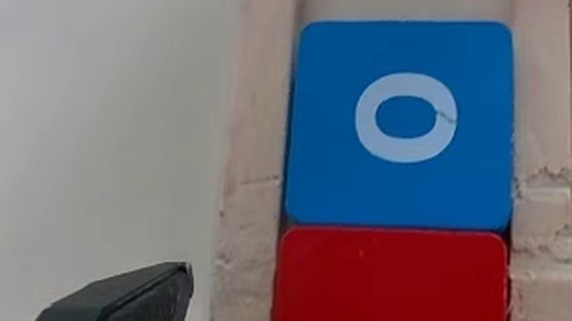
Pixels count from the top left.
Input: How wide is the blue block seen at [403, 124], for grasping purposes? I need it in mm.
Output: 31 mm.
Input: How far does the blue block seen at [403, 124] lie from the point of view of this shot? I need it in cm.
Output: 10.2 cm.
